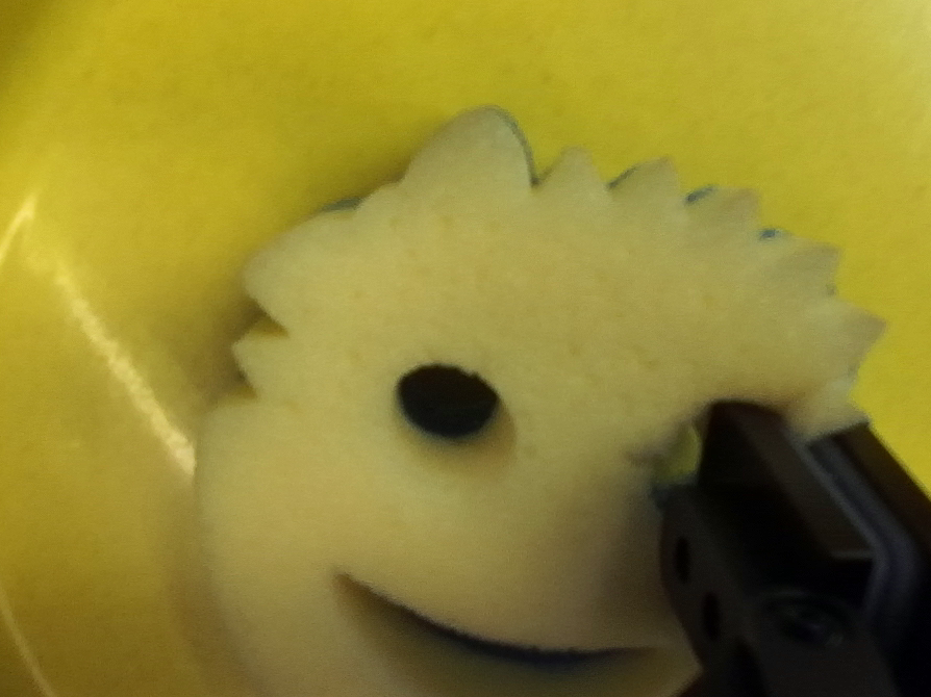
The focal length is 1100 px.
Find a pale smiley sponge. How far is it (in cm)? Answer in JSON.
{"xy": [497, 343], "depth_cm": 14.7}
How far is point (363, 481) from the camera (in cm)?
15.7
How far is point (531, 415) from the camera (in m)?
0.150
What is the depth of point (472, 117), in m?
0.142
